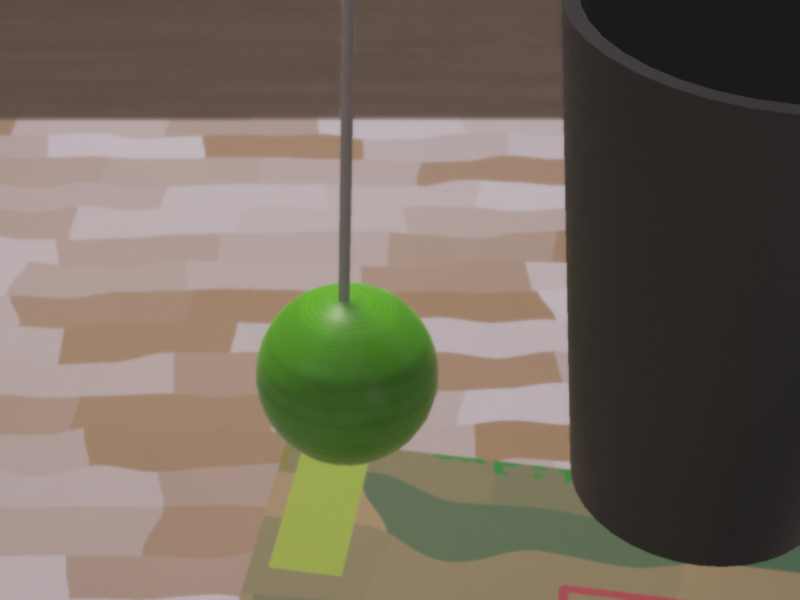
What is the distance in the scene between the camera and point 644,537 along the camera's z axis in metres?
0.299

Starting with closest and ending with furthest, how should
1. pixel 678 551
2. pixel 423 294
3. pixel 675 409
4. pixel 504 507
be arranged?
pixel 675 409 < pixel 678 551 < pixel 504 507 < pixel 423 294

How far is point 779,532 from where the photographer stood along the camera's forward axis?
0.970 feet

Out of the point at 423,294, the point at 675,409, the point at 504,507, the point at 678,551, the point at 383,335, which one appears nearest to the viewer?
the point at 675,409

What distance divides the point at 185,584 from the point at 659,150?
26.2 cm

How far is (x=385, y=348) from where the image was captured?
1.117 ft

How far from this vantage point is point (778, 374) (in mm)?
266

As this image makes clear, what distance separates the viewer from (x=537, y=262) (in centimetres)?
60.4

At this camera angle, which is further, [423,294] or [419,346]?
[423,294]

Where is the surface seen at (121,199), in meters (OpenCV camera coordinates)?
(-0.107, -0.039, 0.629)

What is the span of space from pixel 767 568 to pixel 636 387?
8.65 inches

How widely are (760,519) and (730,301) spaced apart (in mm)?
53

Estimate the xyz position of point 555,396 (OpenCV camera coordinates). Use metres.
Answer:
(0.051, 0.032, 0.540)

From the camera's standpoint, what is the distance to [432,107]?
2.165 meters

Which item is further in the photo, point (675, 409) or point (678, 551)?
point (678, 551)

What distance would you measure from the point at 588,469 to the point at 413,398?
53mm

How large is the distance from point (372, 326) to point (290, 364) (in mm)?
19

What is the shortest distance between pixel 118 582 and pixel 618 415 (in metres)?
0.223

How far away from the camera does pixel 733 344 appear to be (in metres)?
0.263

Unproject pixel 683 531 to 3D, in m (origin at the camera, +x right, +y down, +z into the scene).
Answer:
(0.051, 0.041, 0.294)

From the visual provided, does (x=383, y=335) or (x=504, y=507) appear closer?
(x=383, y=335)

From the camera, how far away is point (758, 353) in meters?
0.263

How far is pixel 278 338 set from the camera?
34.6 cm
